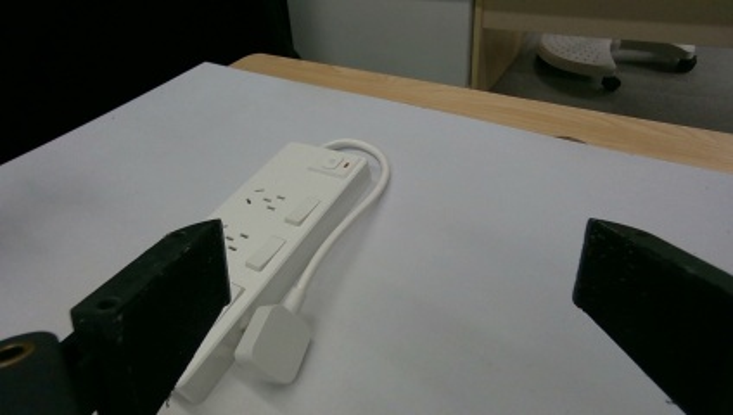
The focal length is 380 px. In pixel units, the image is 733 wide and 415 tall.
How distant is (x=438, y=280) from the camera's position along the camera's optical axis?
253 millimetres

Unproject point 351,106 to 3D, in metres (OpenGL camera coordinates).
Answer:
(-0.017, 0.119, -0.443)

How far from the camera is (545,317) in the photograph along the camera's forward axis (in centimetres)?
22.4

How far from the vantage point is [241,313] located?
0.225m

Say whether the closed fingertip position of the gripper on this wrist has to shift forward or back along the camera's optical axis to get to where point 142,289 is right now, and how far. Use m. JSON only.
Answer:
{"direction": "back", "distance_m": 0.050}

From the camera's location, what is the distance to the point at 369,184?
1.091 feet

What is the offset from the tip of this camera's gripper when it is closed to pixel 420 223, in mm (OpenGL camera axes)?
(34, -6, -181)

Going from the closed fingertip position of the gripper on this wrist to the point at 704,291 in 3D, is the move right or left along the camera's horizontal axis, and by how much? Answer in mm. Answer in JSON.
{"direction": "right", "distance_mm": 49}

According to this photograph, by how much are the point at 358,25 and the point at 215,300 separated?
1597 millimetres

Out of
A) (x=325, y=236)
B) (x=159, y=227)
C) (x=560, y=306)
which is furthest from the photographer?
(x=159, y=227)

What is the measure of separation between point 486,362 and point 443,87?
1.228 feet

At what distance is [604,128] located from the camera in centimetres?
38.2

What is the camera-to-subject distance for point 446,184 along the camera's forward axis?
0.323 m

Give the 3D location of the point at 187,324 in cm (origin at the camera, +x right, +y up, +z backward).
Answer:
(-3.6, -2.3, -7.5)

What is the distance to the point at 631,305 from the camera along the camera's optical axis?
0.257 feet

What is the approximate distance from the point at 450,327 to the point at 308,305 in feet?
0.305

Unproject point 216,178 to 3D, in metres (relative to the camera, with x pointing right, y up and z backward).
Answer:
(-0.147, 0.028, -0.372)

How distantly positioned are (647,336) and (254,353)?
17.2 cm

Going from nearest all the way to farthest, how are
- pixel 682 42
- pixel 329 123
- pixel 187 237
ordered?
pixel 187 237 < pixel 329 123 < pixel 682 42

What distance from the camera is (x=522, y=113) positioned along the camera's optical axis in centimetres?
42.2

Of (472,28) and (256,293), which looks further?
(472,28)

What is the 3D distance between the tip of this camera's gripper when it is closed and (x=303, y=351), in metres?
0.140

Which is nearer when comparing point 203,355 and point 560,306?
point 203,355

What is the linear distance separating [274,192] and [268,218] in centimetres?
2.9

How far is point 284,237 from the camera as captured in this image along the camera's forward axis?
265 mm

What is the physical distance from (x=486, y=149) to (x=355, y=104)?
0.170 m

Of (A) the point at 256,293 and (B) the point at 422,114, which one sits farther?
(B) the point at 422,114
